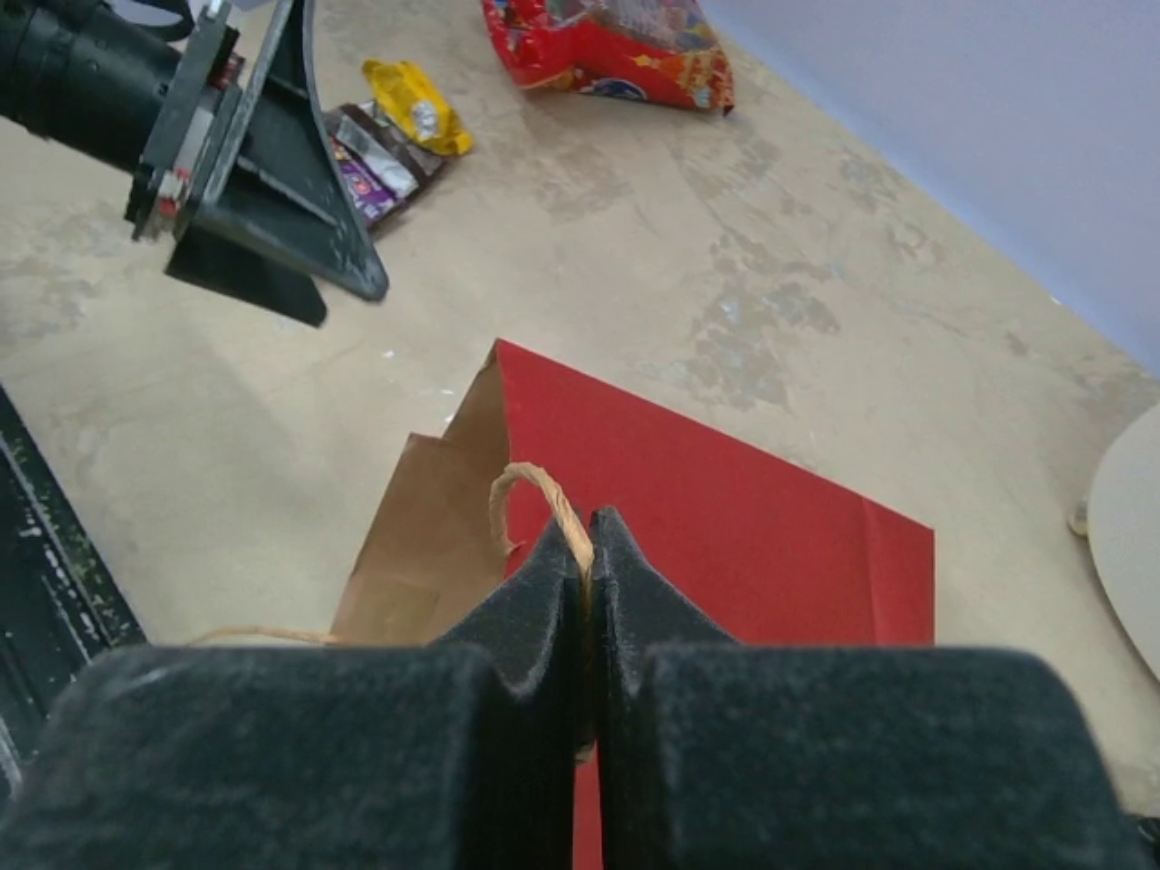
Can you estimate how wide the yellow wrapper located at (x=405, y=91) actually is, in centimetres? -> About 4.4 centimetres, judging by the image.
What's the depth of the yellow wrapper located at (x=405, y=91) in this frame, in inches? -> Close to 23.4 inches.
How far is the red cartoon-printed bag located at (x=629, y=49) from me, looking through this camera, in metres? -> Close to 0.587 metres.
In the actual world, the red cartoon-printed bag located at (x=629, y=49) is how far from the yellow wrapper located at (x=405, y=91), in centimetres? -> Approximately 19.2 centimetres.
